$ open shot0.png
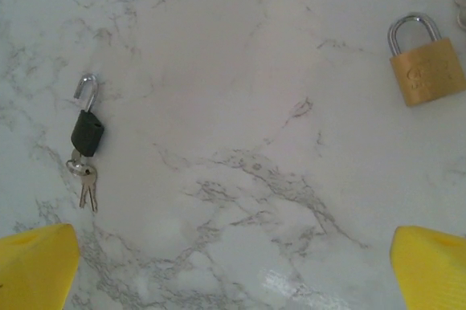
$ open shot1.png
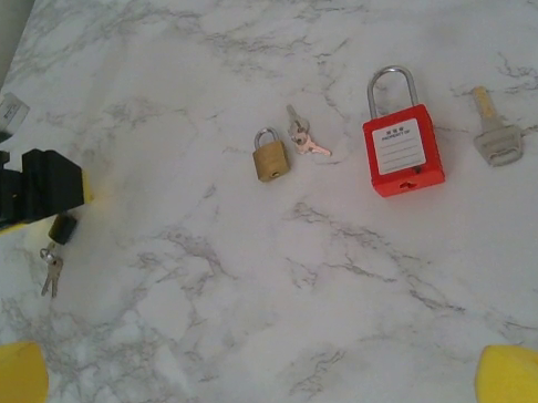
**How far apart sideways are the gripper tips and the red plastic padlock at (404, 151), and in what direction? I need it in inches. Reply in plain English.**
For the red plastic padlock at (404, 151): 3.3 inches to the right.

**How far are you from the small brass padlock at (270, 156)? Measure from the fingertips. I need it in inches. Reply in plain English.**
Estimated at 9.3 inches.

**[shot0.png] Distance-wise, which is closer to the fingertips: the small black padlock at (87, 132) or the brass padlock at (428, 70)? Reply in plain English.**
The brass padlock sits closer.

